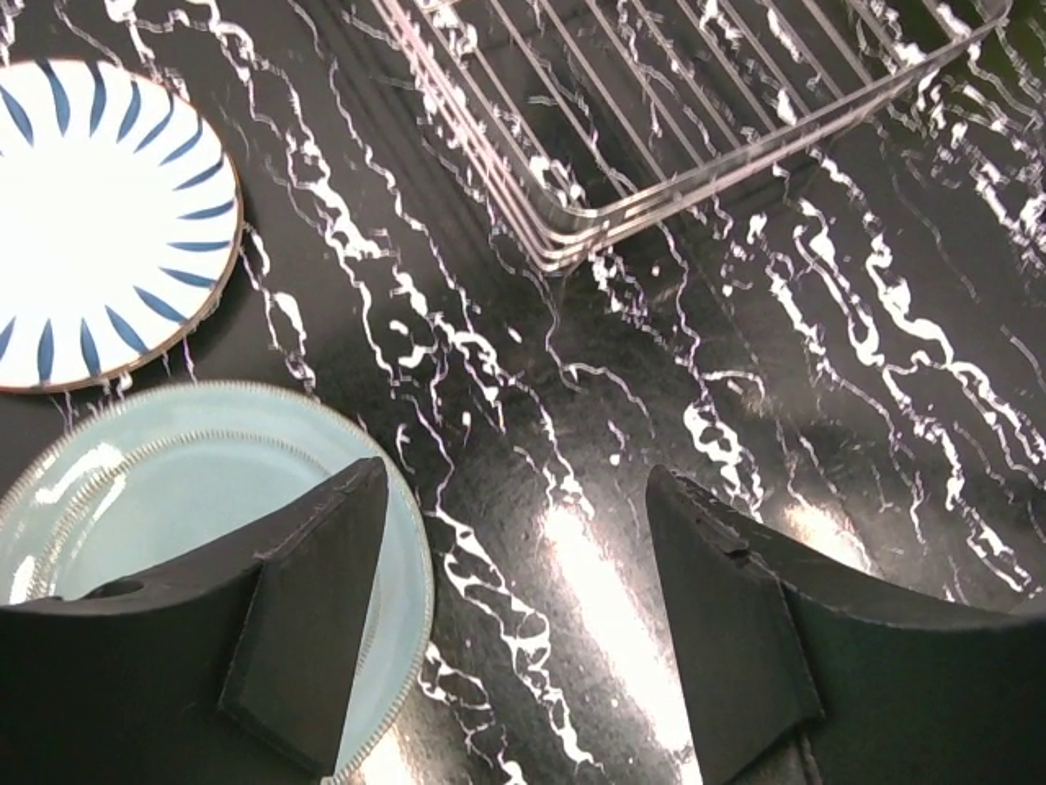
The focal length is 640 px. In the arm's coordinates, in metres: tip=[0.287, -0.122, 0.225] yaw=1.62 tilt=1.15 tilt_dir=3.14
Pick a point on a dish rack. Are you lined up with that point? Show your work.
Dish rack: at (600, 115)
Where the gripper would land, going straight down: (473, 539)
Error right in the image ≈ 0.077 m
Error up in the image ≈ 0.285 m
Image right, in the arm's axes = (cos(yaw), sin(yaw)) = (cos(1.62), sin(1.62)) = (-0.049, 0.999)
Image up, in the arm's axes = (-sin(yaw), cos(yaw)) = (-0.999, -0.049)
Move = error right × image right + error up × image up = 0.077 × (-0.049, 0.999) + 0.285 × (-0.999, -0.049) = (-0.288, 0.063) m
New position = tip + move = (0.287, -0.122) + (-0.288, 0.063) = (-0.001, -0.059) m
Length of the move = √((-0.288)² + 0.063²) = 0.295 m
Lined up (within 0.02 m)? 0.295 ≥ 0.02, so no
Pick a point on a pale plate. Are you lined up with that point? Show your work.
Pale plate: at (121, 205)
Where the gripper would land, going straight down: (473, 539)
Error right in the image ≈ -0.213 m
Error up in the image ≈ 0.187 m
Image right, in the arm's axes = (cos(yaw), sin(yaw)) = (cos(1.62), sin(1.62)) = (-0.049, 0.999)
Image up, in the arm's axes = (-sin(yaw), cos(yaw)) = (-0.999, -0.049)
Move = error right × image right + error up × image up = -0.213 × (-0.049, 0.999) + 0.187 × (-0.999, -0.049) = (-0.176, -0.222) m
New position = tip + move = (0.287, -0.122) + (-0.176, -0.222) = (0.111, -0.344) m
Length of the move = √((-0.176)² + (-0.222)²) = 0.283 m
Lined up (within 0.02 m)? 0.283 ≥ 0.02, so no
